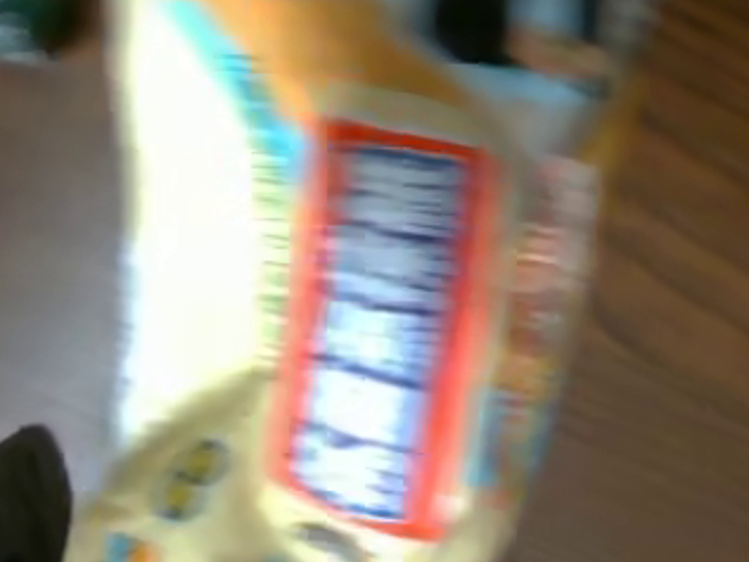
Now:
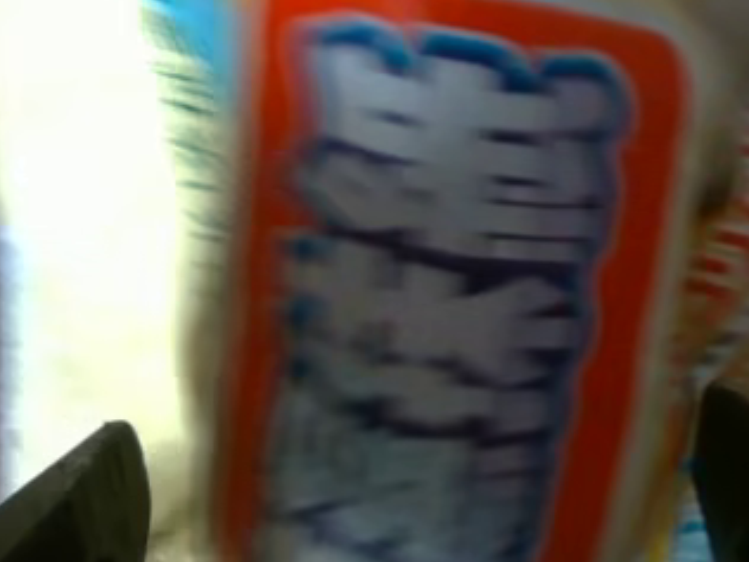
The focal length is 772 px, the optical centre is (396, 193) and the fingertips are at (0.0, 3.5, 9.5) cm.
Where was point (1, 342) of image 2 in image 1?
[119, 325]
